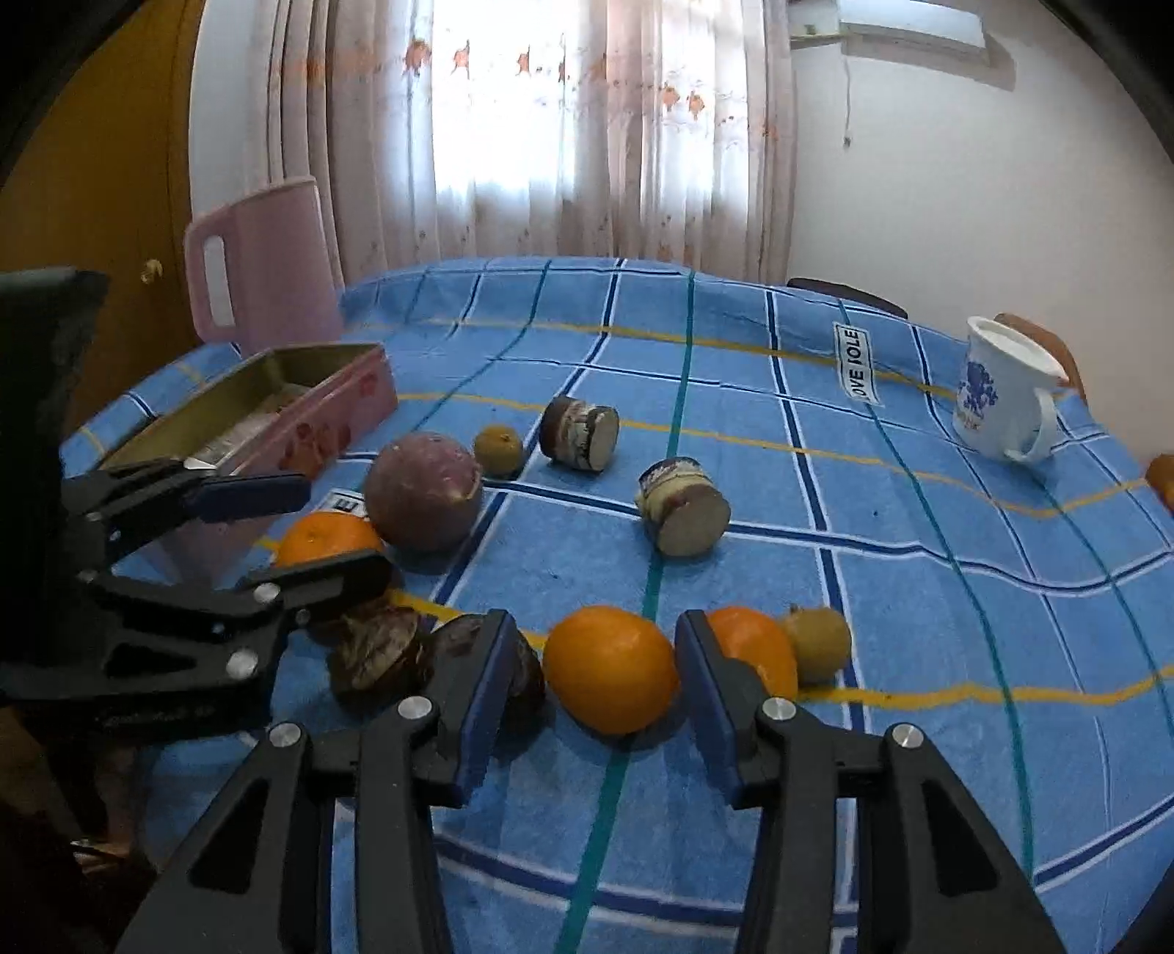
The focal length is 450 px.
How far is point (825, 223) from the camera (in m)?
1.820
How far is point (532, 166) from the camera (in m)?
1.056
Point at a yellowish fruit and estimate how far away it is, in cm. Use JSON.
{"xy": [609, 667], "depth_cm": 10.7}
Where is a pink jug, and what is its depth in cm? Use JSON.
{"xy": [283, 296], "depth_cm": 37.6}
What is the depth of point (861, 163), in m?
1.487
